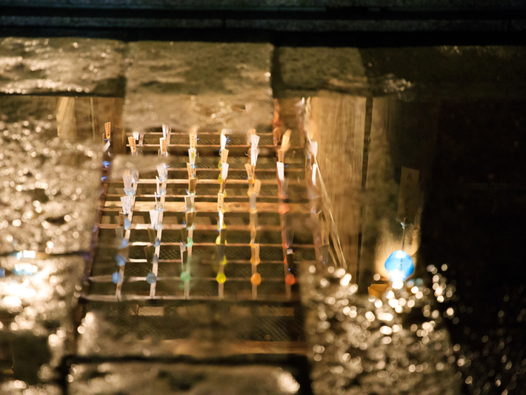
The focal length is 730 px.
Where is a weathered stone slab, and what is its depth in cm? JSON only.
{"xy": [181, 379], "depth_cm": 135.3}
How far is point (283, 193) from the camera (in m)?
1.790
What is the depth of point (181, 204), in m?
1.815
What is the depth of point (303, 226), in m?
1.676
